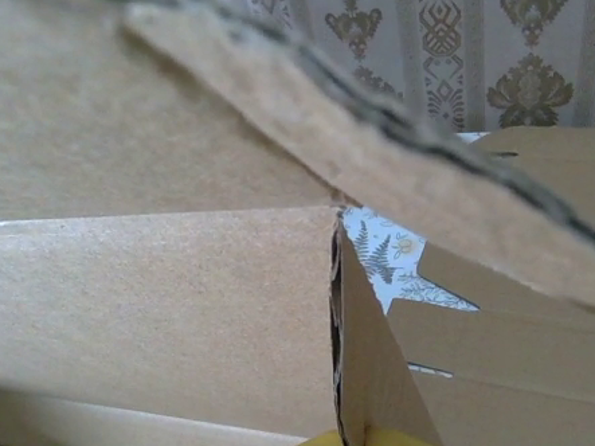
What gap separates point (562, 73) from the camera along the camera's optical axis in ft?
1.348

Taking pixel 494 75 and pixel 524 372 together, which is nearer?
pixel 524 372

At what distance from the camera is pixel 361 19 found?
1.438 ft

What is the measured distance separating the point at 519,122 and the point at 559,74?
0.171ft

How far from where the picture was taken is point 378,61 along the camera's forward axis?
45.6 centimetres

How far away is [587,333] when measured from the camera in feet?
0.882

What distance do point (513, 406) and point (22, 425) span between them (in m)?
0.258

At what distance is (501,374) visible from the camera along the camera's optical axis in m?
0.265

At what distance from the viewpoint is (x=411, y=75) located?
1.492 feet

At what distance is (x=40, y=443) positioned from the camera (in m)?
0.291

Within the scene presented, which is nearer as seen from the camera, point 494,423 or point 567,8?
point 494,423

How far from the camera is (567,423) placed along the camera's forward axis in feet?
0.768

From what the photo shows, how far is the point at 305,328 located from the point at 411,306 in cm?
22.4

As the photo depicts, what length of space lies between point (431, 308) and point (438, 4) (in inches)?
9.65

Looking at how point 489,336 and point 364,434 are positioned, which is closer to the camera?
point 364,434

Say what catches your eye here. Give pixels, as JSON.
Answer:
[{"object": "box", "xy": [121, 301]}]

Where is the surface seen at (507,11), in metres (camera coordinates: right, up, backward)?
(0.161, 0.163, -0.398)

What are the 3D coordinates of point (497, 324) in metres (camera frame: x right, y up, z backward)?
(0.116, -0.058, -0.290)
